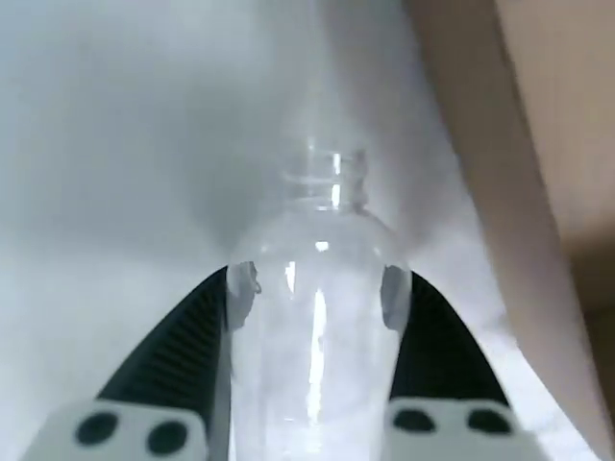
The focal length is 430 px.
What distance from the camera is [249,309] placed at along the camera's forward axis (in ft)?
0.405

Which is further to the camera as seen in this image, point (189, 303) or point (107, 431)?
point (189, 303)

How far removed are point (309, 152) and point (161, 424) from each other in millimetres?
72

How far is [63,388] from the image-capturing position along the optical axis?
0.461 feet

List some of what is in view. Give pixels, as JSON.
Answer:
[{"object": "uncapped clear bottle", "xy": [322, 230]}]

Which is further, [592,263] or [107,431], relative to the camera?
[592,263]

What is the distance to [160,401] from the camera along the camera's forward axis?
0.082m

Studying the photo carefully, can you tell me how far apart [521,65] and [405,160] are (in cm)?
3.6

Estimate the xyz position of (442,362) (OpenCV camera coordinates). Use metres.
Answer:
(0.027, 0.028, 0.094)

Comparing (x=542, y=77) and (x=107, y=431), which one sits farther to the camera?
(x=542, y=77)

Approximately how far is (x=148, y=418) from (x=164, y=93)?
76 millimetres

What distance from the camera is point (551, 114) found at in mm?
114

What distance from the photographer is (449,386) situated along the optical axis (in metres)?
0.087

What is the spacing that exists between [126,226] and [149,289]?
2.1 centimetres

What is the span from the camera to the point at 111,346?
13.6 cm

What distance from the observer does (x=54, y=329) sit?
13.3 centimetres

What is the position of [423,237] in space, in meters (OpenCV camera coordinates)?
(0.031, 0.002, 0.126)

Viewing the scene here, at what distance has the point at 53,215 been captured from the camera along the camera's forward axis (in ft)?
0.392
